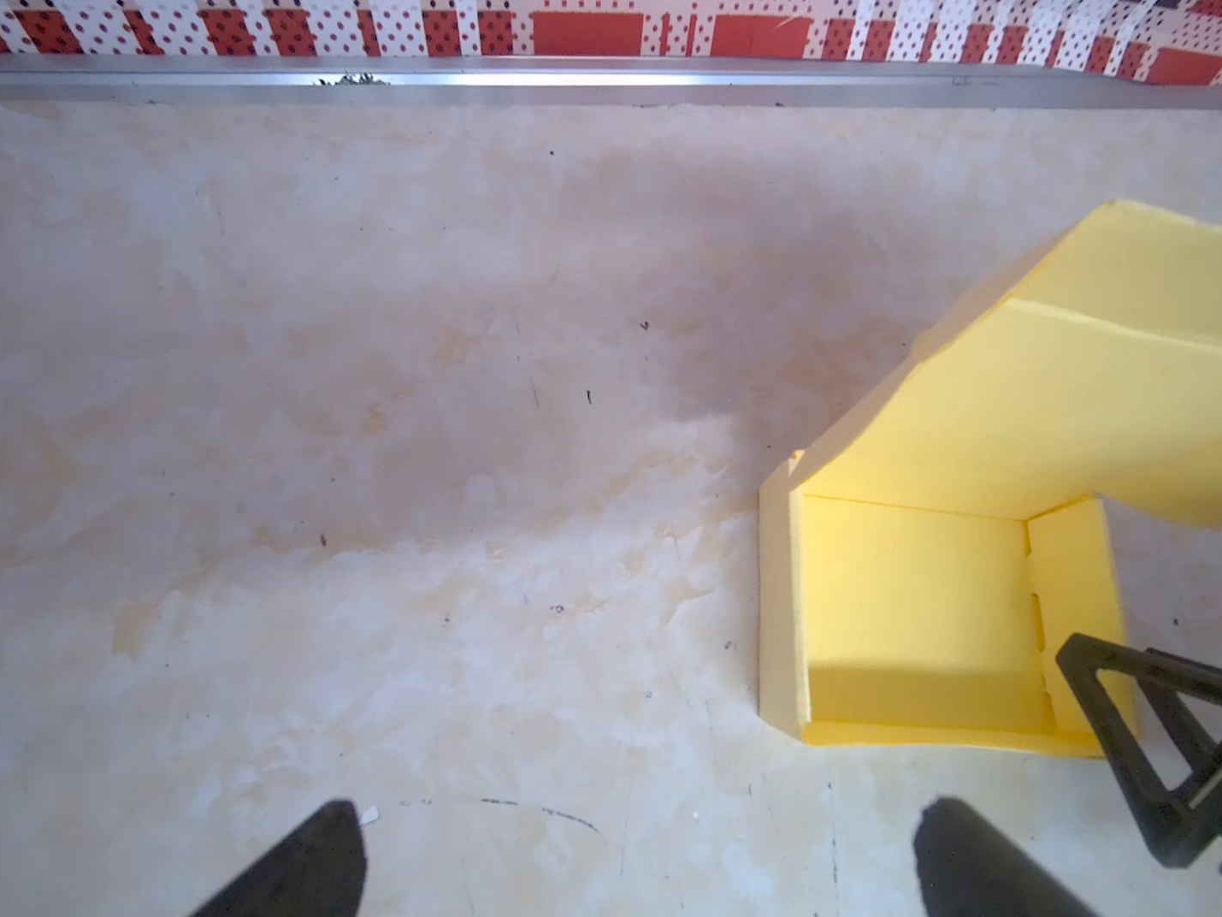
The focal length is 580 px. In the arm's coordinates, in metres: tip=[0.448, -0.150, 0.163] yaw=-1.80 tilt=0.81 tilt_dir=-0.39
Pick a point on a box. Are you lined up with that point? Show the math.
Box: pixel (1169, 369)
Going straight down, the gripper lands at: (572, 769)
Gap right in the image ≈ 0.142 m
Gap up in the image ≈ 0.098 m
Image right, in the arm's axes = (cos(yaw), sin(yaw)) = (cos(-1.80), sin(-1.80)) = (-0.227, -0.974)
Image up, in the arm's axes = (-sin(yaw), cos(yaw)) = (0.974, -0.227)
Move = gap right · image right + gap up · image up = 0.142 · (-0.227, -0.974) + 0.098 · (0.974, -0.227) = (0.063, -0.161) m
New position = tip + move = (0.448, -0.150) + (0.063, -0.161) = (0.511, -0.311) m
Distance to move = √(0.063² + (-0.161)²) = 0.173 m
Lined up (within 0.02 m)? 0.173 ≥ 0.02, so no
